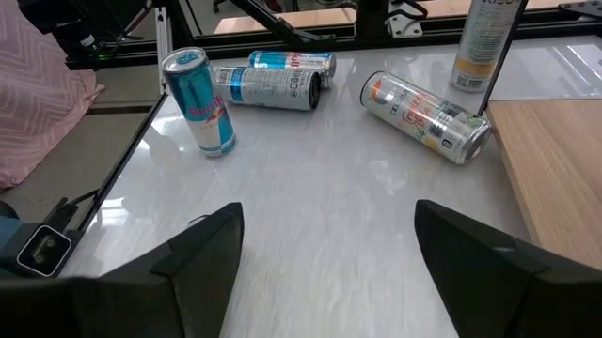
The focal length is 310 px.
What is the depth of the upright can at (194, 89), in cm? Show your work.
Real size ≈ 14.1 cm
Edge pixels: (179, 48), (218, 156)
Size in pixels = √((218 - 179)² + (156 - 48)²) = 115 px
Depth = focal length · real size / size in pixels = 310 · 14.1 / 115 = 38.0 cm
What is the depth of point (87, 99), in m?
2.107
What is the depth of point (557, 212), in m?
0.259
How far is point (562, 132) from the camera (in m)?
0.313
